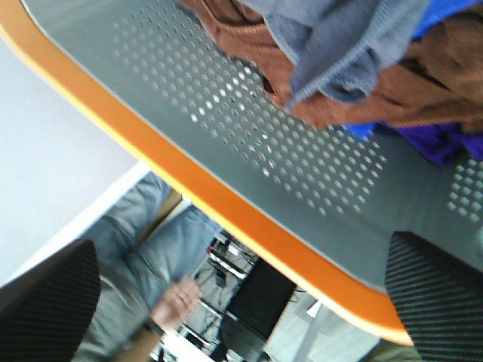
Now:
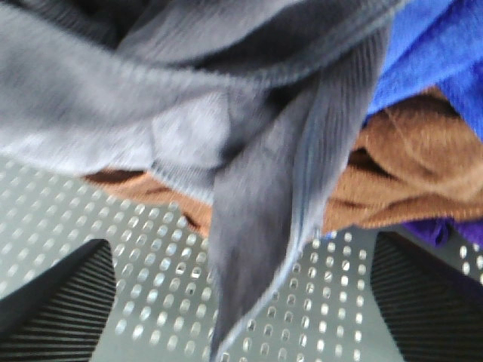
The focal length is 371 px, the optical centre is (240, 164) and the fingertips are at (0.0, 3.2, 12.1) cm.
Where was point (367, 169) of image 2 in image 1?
[415, 72]
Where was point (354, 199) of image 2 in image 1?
[396, 97]
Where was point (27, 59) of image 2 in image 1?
out of view
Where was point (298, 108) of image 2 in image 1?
out of view
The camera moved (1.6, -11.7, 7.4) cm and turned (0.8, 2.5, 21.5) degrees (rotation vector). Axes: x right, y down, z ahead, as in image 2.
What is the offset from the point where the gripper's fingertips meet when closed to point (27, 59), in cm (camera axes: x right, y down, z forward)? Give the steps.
Same point in image 1: out of view, so can't triangulate
Depth: about 14.2 cm
Right of the camera: about -8.0 cm
Down from the camera: about -4.0 cm
From the fingertips = (right, down, depth) - fingertips = (-8.0, -4.0, 14.2) - (0.0, 3.2, 12.1) = (-8.0, -7.2, 2.1) cm
Would closing now pinch that exact spot? no
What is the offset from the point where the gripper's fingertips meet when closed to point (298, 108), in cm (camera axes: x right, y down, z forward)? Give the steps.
Same point in image 1: out of view, so can't triangulate
Depth: about 14.5 cm
Right of the camera = (x - centre x) * depth / focal length = (298 - 240) * 14.5 / 371 = 2.3 cm
Down from the camera = (y - centre y) * depth / focal length = (108 - 164) * 14.5 / 371 = -2.2 cm
From the fingertips = (right, down, depth) - fingertips = (2.3, -2.2, 14.5) - (0.0, 3.2, 12.1) = (2.3, -5.4, 2.4) cm
Would closing now pinch that exact spot? no
